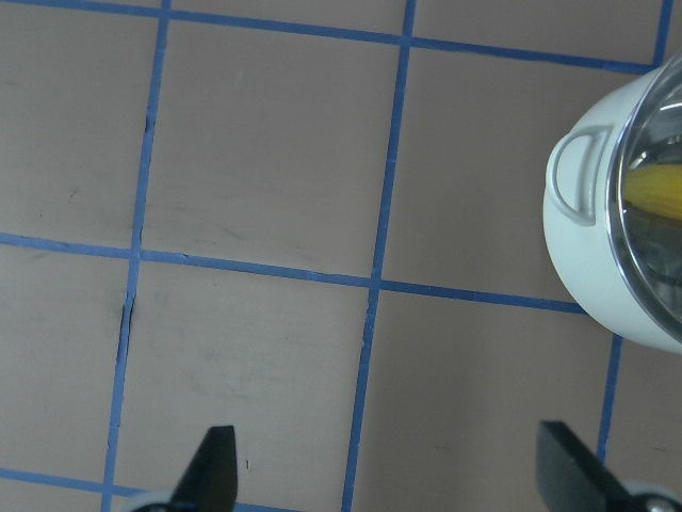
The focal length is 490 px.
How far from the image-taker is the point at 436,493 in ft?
1.58

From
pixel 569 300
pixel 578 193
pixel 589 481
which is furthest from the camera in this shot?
pixel 569 300

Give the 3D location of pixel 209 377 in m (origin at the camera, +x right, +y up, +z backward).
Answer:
(-0.135, -0.121, -0.489)

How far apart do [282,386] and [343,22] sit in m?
0.36

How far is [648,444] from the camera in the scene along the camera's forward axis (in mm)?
477

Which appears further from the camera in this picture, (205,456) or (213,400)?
(213,400)

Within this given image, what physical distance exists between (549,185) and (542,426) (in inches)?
10.12

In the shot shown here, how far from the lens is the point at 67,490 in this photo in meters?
0.49

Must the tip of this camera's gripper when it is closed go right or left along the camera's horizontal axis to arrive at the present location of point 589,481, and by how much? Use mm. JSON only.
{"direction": "right", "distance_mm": 44}

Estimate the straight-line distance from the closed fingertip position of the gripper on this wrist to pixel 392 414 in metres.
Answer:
0.34

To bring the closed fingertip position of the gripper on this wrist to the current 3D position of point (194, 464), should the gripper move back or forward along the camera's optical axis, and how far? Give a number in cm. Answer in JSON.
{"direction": "back", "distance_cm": 3.8}

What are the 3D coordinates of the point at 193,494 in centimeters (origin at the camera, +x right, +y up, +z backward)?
(-3.4, -5.4, -11.1)

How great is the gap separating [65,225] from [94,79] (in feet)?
0.49

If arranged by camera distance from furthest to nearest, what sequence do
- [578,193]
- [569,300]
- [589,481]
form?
[569,300]
[578,193]
[589,481]

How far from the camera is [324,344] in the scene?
48.5 centimetres

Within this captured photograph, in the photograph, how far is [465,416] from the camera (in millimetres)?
481

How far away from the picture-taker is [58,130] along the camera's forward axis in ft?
1.61

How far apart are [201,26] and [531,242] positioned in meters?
0.39

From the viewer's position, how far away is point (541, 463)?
0.14 m

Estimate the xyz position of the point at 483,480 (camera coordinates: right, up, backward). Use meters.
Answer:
(0.135, -0.221, -0.482)

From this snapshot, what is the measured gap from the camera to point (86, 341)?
0.49m

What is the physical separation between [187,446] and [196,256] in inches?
7.45

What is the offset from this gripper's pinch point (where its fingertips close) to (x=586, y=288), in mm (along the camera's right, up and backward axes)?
(186, 31, -244)

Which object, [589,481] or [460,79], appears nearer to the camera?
[589,481]

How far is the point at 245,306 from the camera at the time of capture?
1.597 feet

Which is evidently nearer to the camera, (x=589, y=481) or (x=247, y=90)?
(x=589, y=481)

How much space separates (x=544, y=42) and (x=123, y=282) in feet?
1.56
